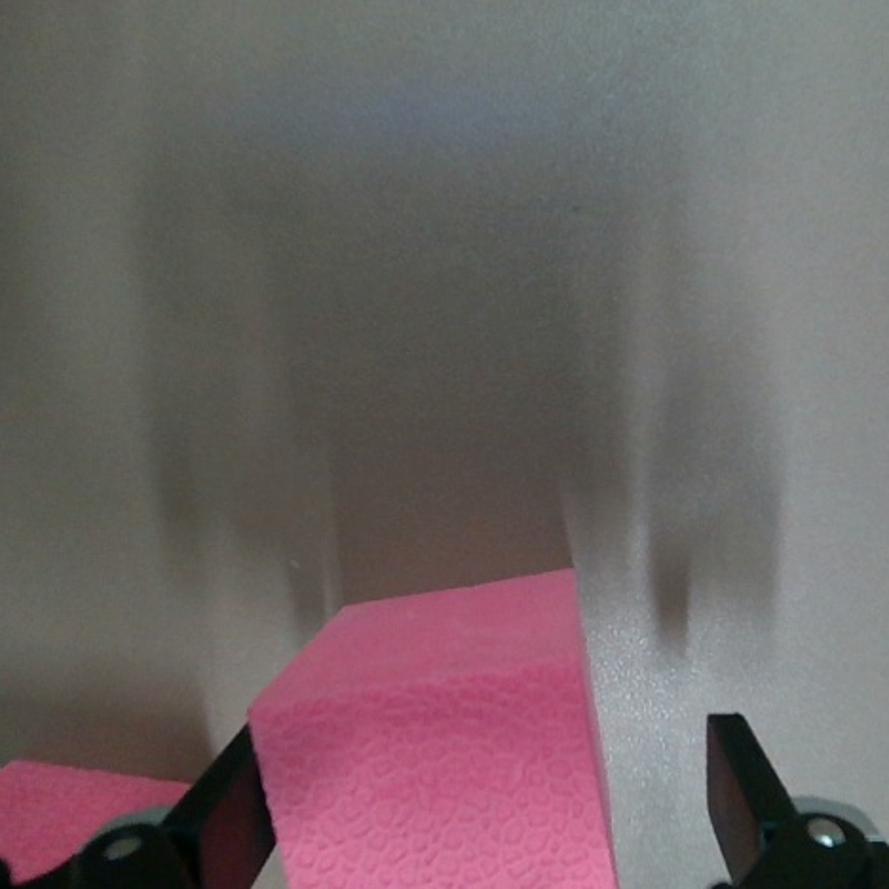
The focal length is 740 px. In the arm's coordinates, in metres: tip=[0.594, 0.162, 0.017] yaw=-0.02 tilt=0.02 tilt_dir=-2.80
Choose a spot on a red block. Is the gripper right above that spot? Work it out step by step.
Red block: at (441, 758)
Going straight down, the gripper lands at: (499, 726)
Error right in the picture ≈ -0.007 m
Error up in the picture ≈ 0.013 m (measured parallel to the ground, though from here the point appears below the landing spot)
Picture right, in the arm's axes = (cos(yaw), sin(yaw)) = (cos(-0.02), sin(-0.02)) = (1.000, -0.020)
Picture up, in the arm's axes = (-sin(yaw), cos(yaw)) = (0.020, 1.000)
Move = error right × picture right + error up × picture up = -0.007 × (1.000, -0.020) + 0.013 × (0.020, 1.000) = (-0.007, 0.013) m
New position = tip + move = (0.594, 0.162) + (-0.007, 0.013) = (0.587, 0.175) m
Length of the move = √((-0.007)² + 0.013²) = 0.015 m
Lined up (within 0.02 m)? 0.015 < 0.02, so yes
